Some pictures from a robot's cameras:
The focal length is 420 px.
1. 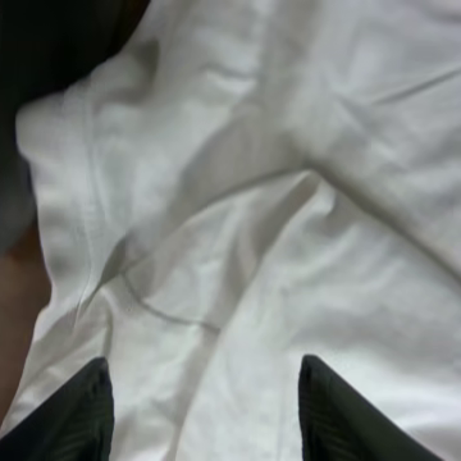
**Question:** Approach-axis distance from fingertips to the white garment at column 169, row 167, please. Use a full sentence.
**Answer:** In the pointing direction, the distance still to close between the jaws and the white garment at column 169, row 167 is 6.1cm.

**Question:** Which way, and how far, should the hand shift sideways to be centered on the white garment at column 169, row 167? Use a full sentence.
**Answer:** The left/right displacement of the white garment at column 169, row 167 relative to the tool tip is 1.2cm left.

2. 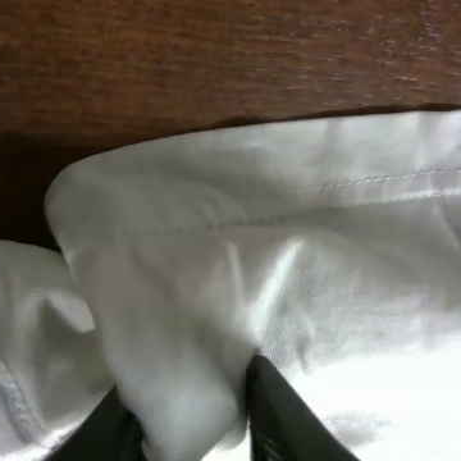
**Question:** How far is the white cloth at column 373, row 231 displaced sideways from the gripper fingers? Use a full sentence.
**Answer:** The lateral offset of the white cloth at column 373, row 231 from the gripper fingertips is 4.3cm right.

